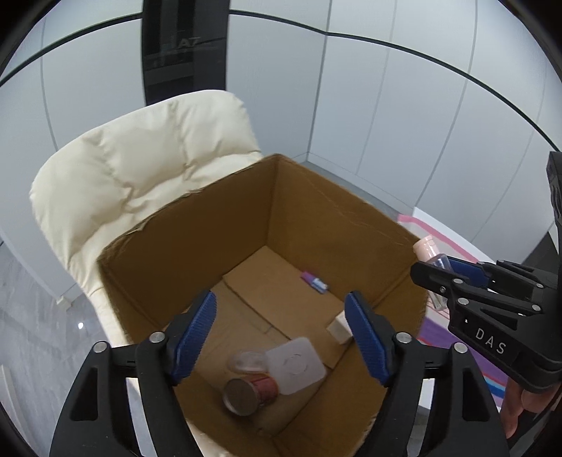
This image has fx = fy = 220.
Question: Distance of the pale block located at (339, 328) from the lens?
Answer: Roughly 33.4 cm.

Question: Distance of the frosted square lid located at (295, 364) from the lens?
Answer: Roughly 28.5 cm.

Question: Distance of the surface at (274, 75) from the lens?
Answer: Roughly 90.8 cm.

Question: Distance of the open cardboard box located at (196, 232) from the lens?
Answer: Roughly 27.3 cm.

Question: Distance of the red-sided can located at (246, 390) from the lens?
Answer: Roughly 21.8 cm.

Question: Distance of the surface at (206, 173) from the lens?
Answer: Roughly 45.5 cm.

